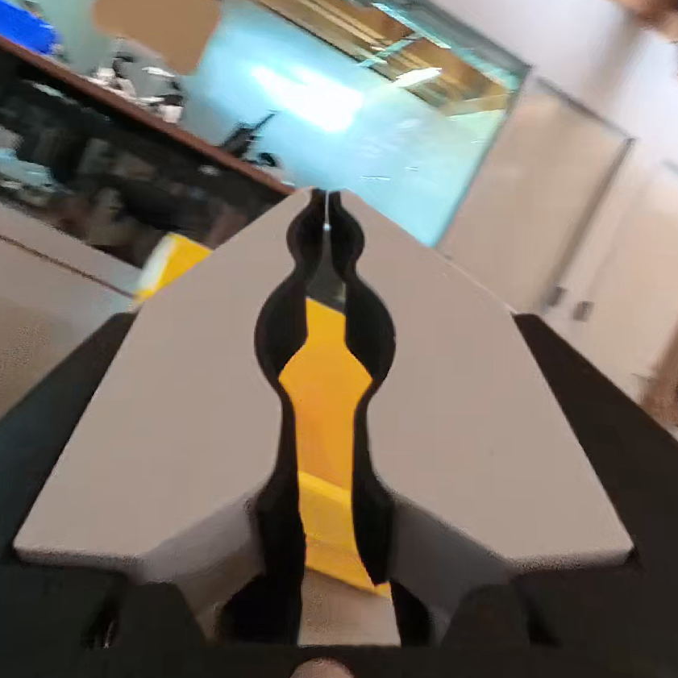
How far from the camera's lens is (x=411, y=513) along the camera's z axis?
0.073 m

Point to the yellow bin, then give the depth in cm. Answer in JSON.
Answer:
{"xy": [330, 439], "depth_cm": 58.4}

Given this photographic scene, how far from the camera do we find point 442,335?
0.306ft

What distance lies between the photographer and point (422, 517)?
7.2 centimetres

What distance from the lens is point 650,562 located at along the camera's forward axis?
2.68 inches
